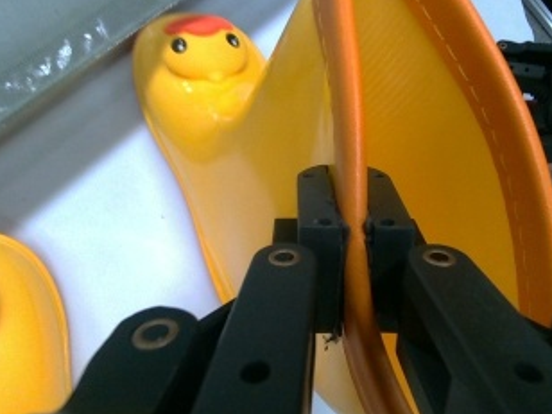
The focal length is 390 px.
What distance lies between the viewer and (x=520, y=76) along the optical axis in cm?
25.5

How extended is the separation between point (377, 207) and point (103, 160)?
0.20 meters

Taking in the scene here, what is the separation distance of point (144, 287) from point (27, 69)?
14.2 cm

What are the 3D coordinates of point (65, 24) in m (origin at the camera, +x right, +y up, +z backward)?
(-0.125, 0.109, -0.244)

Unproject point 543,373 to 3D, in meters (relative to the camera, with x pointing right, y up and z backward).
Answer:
(0.035, -0.022, -0.048)

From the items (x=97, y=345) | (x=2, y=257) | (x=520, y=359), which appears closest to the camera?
(x=520, y=359)

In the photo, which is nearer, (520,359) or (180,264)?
(520,359)

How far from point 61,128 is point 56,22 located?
64mm

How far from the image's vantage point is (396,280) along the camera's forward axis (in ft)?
0.28

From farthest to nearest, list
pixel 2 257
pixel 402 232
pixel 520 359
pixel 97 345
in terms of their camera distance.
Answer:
pixel 97 345
pixel 2 257
pixel 402 232
pixel 520 359

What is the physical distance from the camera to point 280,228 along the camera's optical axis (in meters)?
0.10

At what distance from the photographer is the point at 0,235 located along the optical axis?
0.21 m

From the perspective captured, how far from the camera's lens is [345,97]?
0.289 ft

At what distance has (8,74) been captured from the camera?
9.20 inches

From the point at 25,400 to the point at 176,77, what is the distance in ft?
0.57

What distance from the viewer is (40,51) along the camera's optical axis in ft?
0.78

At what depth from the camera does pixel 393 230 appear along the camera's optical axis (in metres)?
0.08

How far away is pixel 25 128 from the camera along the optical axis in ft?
0.77

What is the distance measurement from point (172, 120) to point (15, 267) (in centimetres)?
10.7

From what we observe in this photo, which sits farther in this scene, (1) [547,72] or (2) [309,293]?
(1) [547,72]

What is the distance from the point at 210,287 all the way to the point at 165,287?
2.6 centimetres

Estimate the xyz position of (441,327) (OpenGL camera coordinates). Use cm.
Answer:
(2.7, -2.0, -6.1)
